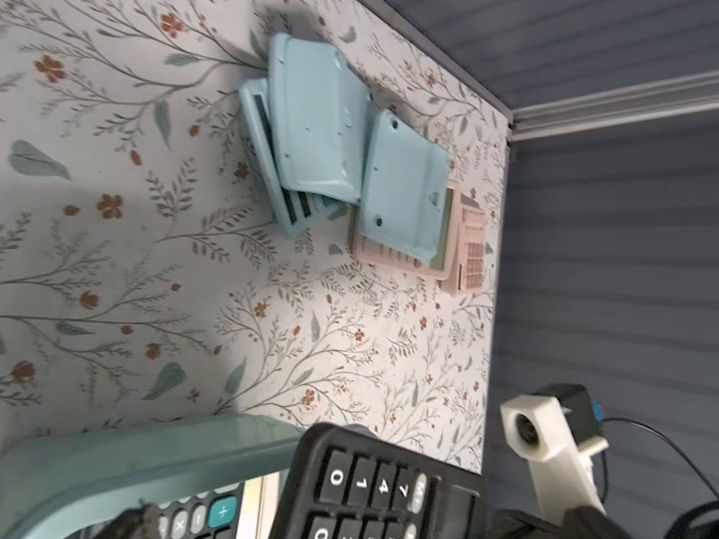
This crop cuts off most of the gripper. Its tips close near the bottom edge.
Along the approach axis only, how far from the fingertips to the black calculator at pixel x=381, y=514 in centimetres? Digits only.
5.6
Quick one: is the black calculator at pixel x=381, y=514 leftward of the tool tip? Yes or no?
no
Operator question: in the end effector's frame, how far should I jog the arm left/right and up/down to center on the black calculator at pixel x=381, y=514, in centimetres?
1.2 to the right; 7.0 down
